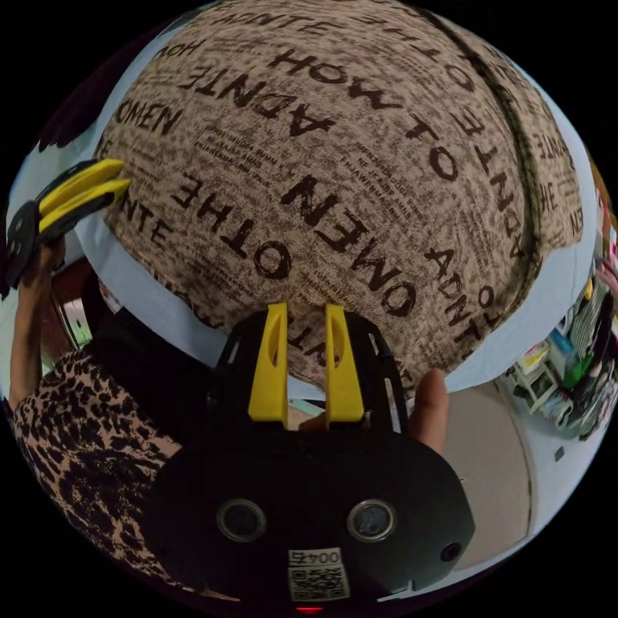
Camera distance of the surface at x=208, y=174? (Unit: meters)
0.11 meters.

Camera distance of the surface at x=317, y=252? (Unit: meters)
0.15 meters.

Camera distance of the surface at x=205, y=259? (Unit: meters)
0.16 meters.

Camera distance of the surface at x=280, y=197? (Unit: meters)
0.12 meters.

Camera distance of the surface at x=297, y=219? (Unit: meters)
0.13 meters.

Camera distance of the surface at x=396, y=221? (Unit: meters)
0.12 meters.

